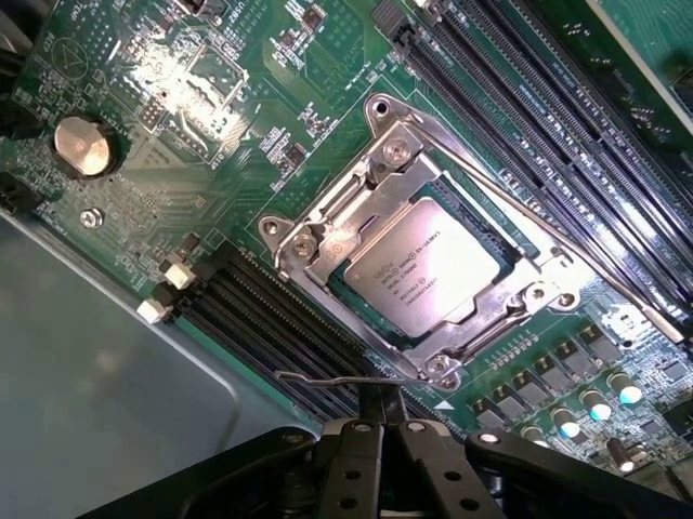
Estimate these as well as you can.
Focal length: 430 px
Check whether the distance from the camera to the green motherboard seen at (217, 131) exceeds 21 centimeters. No
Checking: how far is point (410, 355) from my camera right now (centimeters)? Looks like 16.6 centimeters.
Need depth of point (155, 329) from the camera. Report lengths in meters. I'd estimate 0.173 meters.
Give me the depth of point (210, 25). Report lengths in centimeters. I'd say 13.1 centimeters.
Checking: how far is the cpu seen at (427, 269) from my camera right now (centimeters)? It's roughly 14.8 centimeters from the lens.
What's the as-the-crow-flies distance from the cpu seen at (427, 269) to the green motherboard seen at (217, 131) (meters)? It comes to 0.086 meters.
